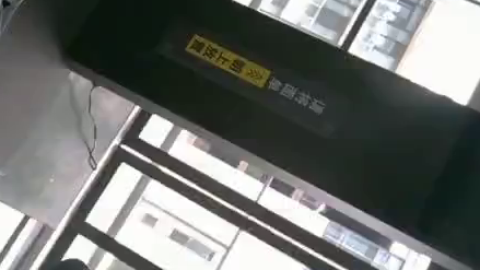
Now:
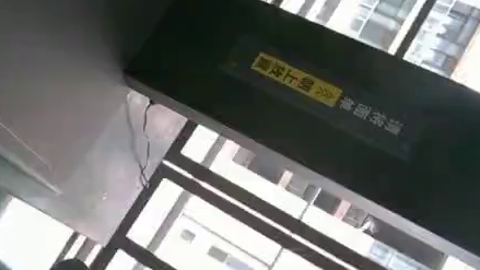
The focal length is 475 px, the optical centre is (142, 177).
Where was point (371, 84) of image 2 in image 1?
[297, 66]
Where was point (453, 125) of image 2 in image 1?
[370, 103]
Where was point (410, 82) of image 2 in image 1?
[330, 63]
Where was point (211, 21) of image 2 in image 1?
[148, 4]
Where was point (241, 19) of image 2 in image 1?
[176, 2]
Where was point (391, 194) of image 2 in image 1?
[315, 169]
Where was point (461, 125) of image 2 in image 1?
[378, 103]
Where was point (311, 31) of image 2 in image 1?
[240, 14]
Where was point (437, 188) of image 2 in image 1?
[356, 163]
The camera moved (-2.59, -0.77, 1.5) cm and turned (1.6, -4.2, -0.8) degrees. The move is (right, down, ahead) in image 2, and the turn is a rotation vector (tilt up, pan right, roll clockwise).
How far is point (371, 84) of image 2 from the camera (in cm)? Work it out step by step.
Same point in image 1: (297, 66)
Lens distortion: small
With the camera's turn undone = (297, 66) rotated by (-1.6, 4.2, 0.8) degrees = (337, 80)
Disparity in x = 337 - 371 = -34 px
Pixels from centre = 337 - 142 = 195 px
Depth = (focal length * move right - pixels from centre * move ahead) / disparity = (475 * (-2.59) - 195 * 1.5) / (-34) = (-1230.25 - 292.5) / (-34) = -1522.75 / (-34) = 44.8 cm
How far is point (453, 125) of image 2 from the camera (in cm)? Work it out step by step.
Same point in image 1: (370, 103)
Lens distortion: small
With the camera's turn undone = (370, 103) rotated by (-1.6, 4.2, 0.8) degrees = (414, 117)
Disparity in x = 414 - 453 = -39 px
Pixels from centre = 414 - 142 = 272 px
Depth = (focal length * move right - pixels from centre * move ahead) / disparity = (475 * (-2.59) - 272 * 1.5) / (-39) = (-1230.25 - 408) / (-39) = -1638.25 / (-39) = 42.0 cm
